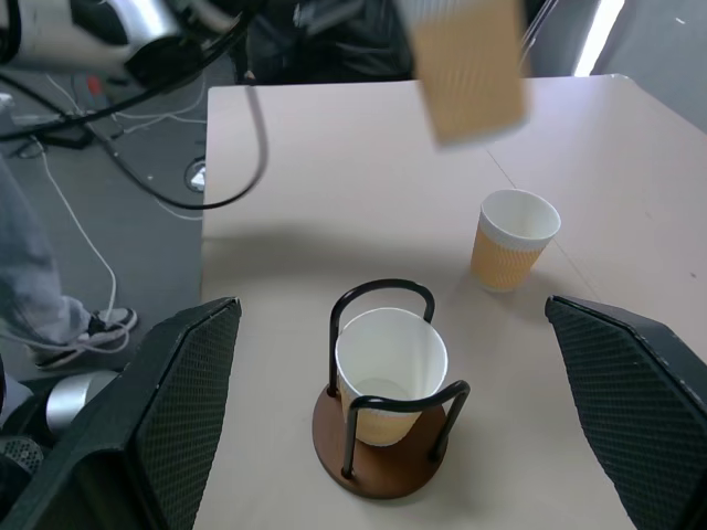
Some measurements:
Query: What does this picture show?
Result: A gripper's two dark jaws reach over a pale table where a paper cup sits in a holder with a round brown base and black bars, with another paper cup standing nearby.
Query: In three-dimensional space, how far apart are the table located at (510, 239) and the spot at pixel (289, 391)? A rough figure will do.
Result: approx. 231 mm
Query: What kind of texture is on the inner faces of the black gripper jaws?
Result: They have a fine, grid-like texture.
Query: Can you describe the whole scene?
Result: A pale table holds a white and tan paper cup inside a holder with a brown base and black bars, and a similar cup stands to the right of it. Another blurry tan object with ridges appears at the top, and two dark gripper jaws come in from the lower left and right. On the left, cables, part of a robot arm and a person's leg and shoe can be seen over a grey floor.
Query: Looking at this photo, what's the depth of the table located at (510, 239)? A rough figure will do.
Result: approx. 387 mm
